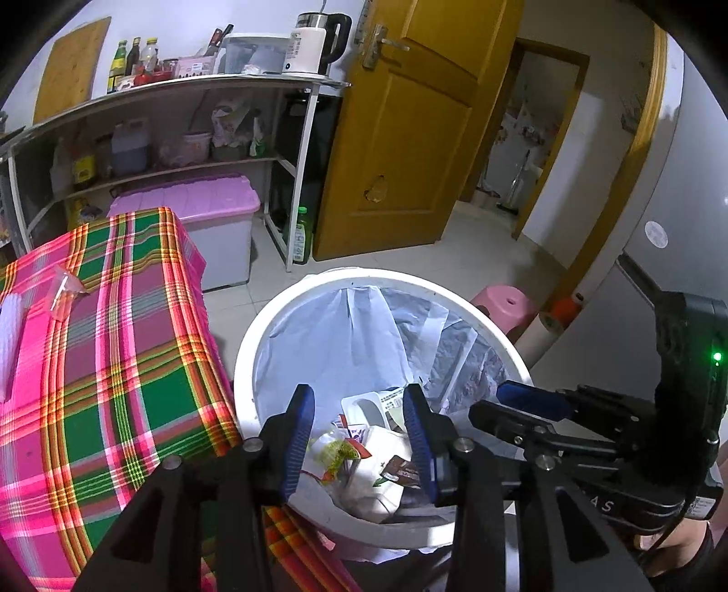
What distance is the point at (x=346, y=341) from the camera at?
It's about 29.2 centimetres away.
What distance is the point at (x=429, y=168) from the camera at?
It's about 113.0 centimetres away.
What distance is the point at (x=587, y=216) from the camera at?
It's about 156.4 centimetres away.
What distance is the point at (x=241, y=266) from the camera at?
It's about 89.0 centimetres away.
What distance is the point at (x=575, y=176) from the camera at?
It's about 149.9 centimetres away.
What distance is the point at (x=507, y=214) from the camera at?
It's about 276.4 centimetres away.
